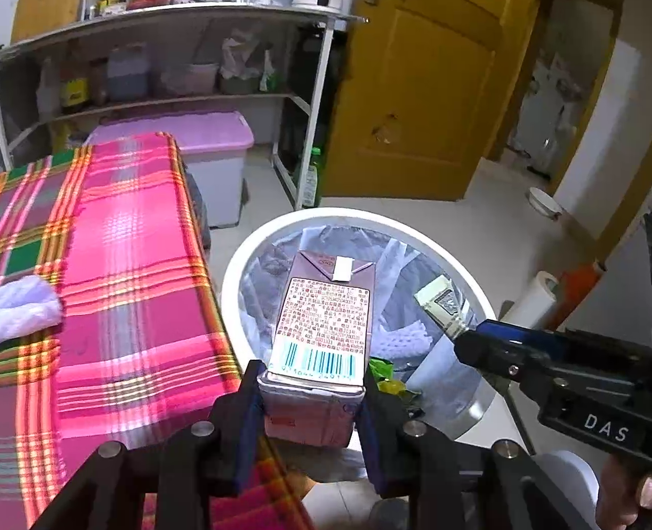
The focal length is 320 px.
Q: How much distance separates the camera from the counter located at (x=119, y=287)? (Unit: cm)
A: Approx. 17.1 cm.
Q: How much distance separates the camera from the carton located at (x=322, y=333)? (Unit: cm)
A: Approx. 10.8 cm.
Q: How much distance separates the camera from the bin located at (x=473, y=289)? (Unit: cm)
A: Approx. 28.9 cm.
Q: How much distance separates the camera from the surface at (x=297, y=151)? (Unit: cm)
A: Approx. 117.9 cm.
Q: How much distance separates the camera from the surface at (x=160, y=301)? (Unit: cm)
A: Approx. 17.1 cm.
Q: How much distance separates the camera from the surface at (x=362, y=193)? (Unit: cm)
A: Approx. 130.4 cm.
